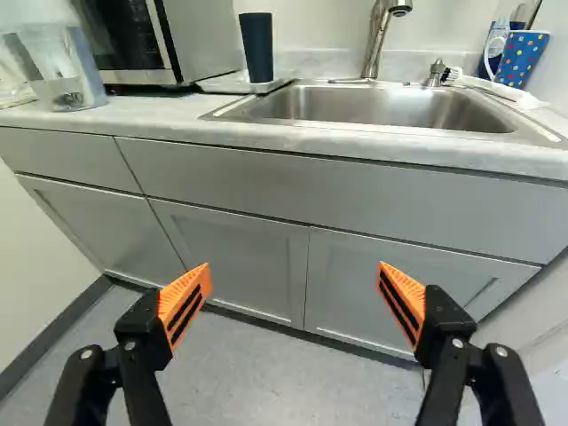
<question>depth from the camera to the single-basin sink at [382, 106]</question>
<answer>658 mm</answer>
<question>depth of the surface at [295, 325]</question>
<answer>803 mm</answer>
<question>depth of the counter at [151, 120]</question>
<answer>408 mm</answer>
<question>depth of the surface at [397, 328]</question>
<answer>642 mm</answer>
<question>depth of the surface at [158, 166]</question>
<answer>447 mm</answer>
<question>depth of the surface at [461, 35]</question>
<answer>620 mm</answer>
